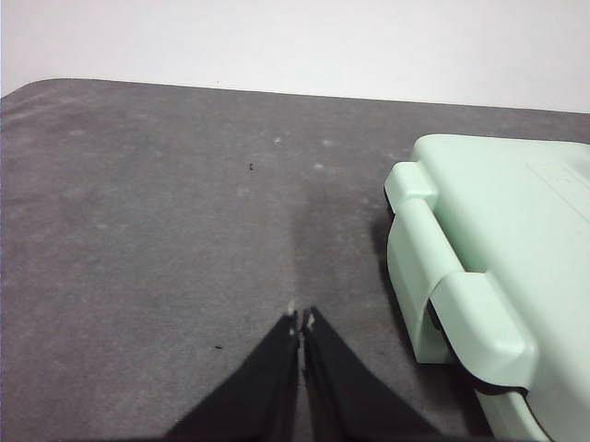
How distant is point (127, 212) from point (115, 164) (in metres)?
0.097

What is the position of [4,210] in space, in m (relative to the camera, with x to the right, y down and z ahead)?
(-0.251, -0.009, 0.355)

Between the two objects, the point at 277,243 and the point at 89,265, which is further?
the point at 277,243

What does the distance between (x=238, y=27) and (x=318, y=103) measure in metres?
0.162

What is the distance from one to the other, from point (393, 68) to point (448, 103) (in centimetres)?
11.9

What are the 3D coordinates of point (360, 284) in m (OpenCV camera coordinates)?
(0.044, 0.047, 0.311)

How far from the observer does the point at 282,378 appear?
0.087m

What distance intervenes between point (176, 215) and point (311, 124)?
0.276 metres

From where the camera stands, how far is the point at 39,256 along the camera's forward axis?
0.311 m

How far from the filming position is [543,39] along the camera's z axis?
0.653 meters

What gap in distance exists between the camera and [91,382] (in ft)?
0.754

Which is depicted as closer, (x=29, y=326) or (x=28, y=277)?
(x=29, y=326)

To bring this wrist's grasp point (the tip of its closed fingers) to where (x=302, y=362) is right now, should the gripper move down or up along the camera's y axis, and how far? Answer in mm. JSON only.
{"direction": "down", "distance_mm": 51}

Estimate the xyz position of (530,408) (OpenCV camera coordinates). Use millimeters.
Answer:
(95, 78, 175)

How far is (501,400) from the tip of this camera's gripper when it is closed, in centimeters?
12.3

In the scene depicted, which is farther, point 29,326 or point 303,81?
point 303,81

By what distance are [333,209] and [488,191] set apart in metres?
0.161

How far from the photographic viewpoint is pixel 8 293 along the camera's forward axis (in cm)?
27.9

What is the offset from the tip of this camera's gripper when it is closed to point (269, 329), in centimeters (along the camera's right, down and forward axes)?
(-2.2, 4.0, 14.7)

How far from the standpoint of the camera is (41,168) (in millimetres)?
418

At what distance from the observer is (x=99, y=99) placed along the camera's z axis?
1.941 ft

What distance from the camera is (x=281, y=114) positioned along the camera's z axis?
60.5 centimetres

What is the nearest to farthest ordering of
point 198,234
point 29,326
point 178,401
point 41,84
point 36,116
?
point 178,401
point 29,326
point 198,234
point 36,116
point 41,84

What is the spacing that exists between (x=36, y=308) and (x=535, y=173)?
342 mm

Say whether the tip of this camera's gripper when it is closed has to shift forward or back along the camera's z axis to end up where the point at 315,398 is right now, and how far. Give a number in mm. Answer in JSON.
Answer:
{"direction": "back", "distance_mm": 20}

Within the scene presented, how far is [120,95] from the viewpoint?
618 millimetres

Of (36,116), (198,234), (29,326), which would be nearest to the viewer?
(29,326)
